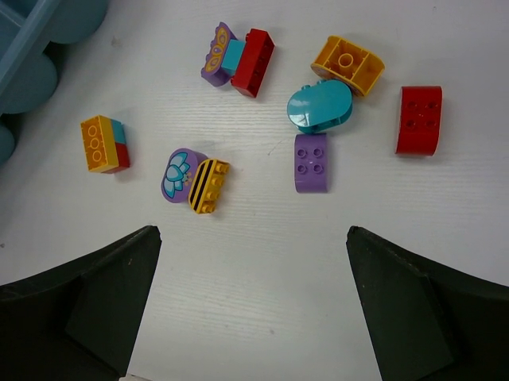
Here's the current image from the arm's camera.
The span of the red curved brick at 419,120 along its longest direction is 2.3 in.
The span of the yellow black-striped brick at 209,185 along its longest direction is 2.4 in.
The span of the purple four-stud brick at 312,163 along its longest direction is 2.3 in.
The vector from the purple four-stud brick at 312,163 to the orange arched brick at 348,63 has a length of 4.0 in.
The breadth of the rounded teal brick at 320,106 is about 2.4 in.
Relative to the camera, the orange arched brick at 348,63 sits at a depth of 11.6 in.
Between the red curved brick at 419,120 and the purple four-stud brick at 312,163, the one that lies farther from the camera is the purple four-stud brick.
In reality, the yellow black-striped brick at 209,185 is 1.3 in wide.
